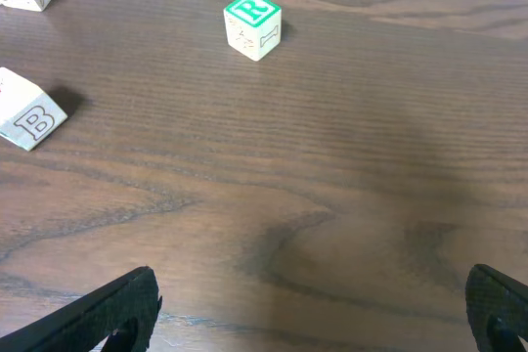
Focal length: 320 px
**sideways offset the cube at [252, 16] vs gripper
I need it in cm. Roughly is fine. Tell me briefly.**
4 centimetres to the left, more or less.

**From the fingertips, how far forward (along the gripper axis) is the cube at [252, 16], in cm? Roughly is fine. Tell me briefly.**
Around 17 centimetres forward.

